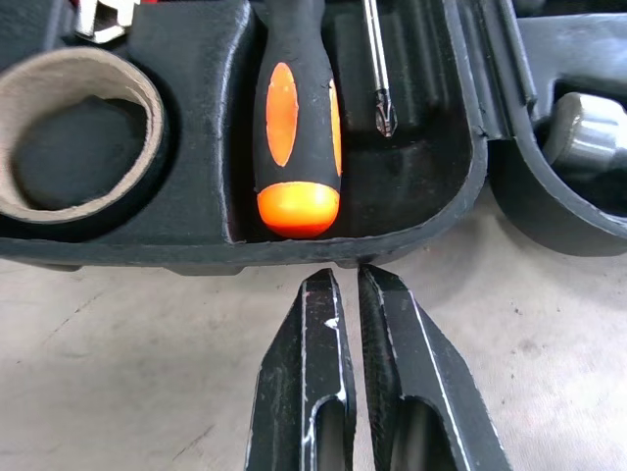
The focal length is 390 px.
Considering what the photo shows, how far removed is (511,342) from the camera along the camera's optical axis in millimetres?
114

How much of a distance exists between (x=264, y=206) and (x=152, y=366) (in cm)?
6.0

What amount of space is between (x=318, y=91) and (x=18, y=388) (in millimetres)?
131

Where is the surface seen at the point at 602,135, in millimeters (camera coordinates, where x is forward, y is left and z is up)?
(104, -80, 27)

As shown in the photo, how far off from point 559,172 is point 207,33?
113 mm

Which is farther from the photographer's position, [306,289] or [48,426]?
[48,426]

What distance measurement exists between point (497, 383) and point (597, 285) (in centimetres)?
4.5

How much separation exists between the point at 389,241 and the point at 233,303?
57mm

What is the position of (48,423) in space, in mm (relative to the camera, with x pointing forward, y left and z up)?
(114, 78, -56)

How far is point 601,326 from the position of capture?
114 mm

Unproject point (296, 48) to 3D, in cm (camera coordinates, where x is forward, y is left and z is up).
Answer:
(12.0, 0.4, 5.9)

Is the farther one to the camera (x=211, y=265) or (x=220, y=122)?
(x=220, y=122)

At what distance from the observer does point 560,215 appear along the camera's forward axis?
100mm

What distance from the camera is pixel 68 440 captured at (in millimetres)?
111

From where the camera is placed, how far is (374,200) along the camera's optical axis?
0.116 m

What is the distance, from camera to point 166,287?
0.122 m

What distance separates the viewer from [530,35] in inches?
4.64

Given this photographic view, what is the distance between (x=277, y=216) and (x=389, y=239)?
3.5cm

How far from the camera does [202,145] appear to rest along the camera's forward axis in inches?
4.50

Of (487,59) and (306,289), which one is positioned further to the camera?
(487,59)

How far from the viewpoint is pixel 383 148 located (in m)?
0.121
